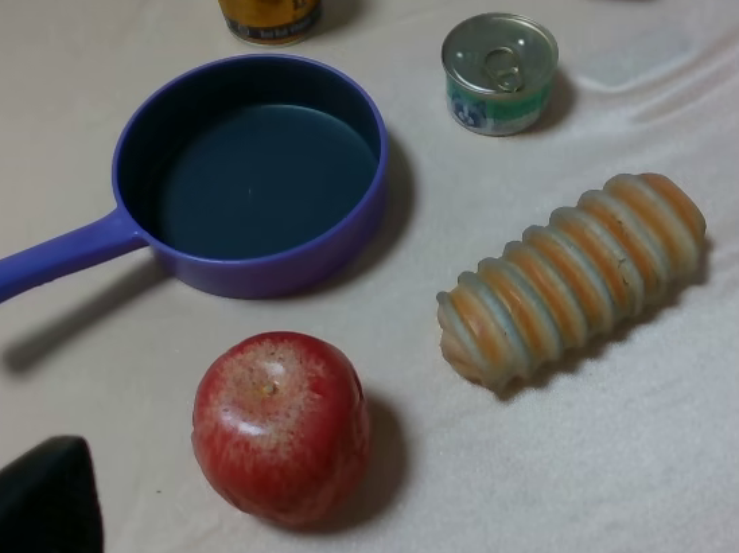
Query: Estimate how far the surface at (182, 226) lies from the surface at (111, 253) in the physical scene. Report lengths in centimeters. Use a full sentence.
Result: The segment joining the surface at (111, 253) and the surface at (182, 226) has a length of 5.4 cm.
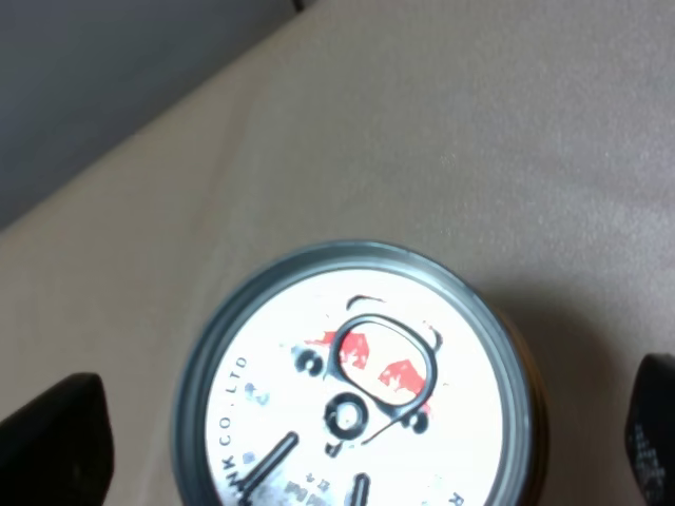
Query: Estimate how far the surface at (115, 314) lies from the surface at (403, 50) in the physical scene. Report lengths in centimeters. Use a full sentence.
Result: The segment joining the surface at (403, 50) and the surface at (115, 314) has a length of 14.0 cm.
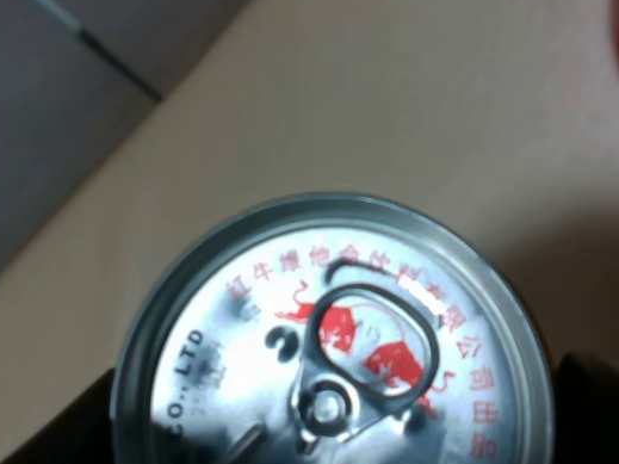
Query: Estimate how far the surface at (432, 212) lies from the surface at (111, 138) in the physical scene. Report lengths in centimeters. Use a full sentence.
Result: The segment joining the surface at (111, 138) and the surface at (432, 212) has a length of 15.5 cm.
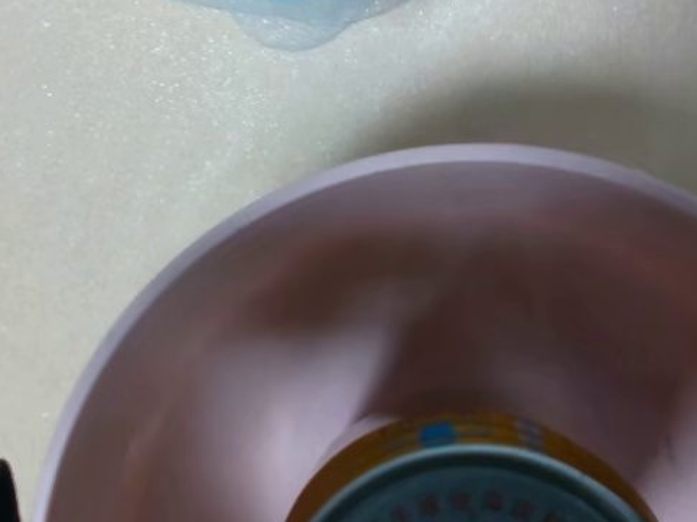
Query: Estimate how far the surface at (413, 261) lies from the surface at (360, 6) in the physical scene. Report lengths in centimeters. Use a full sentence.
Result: The segment joining the surface at (360, 6) and the surface at (413, 261) has a length of 6.4 cm.
